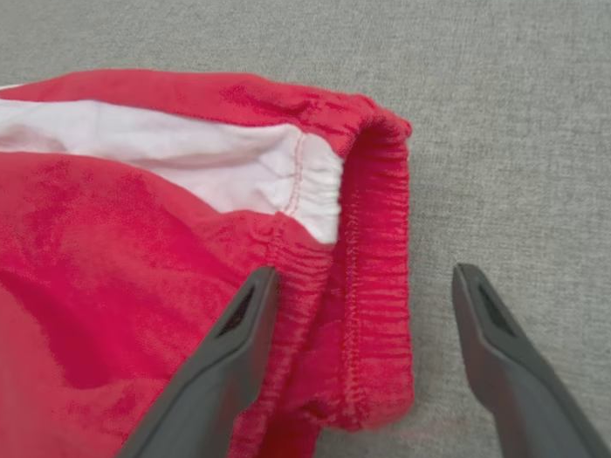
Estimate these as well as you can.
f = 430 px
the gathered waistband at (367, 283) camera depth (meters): 0.122
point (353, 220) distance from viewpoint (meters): 0.127
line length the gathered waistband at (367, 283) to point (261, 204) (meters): 0.038
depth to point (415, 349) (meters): 0.117
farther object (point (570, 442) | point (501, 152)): point (501, 152)
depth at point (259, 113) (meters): 0.133
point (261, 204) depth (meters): 0.127
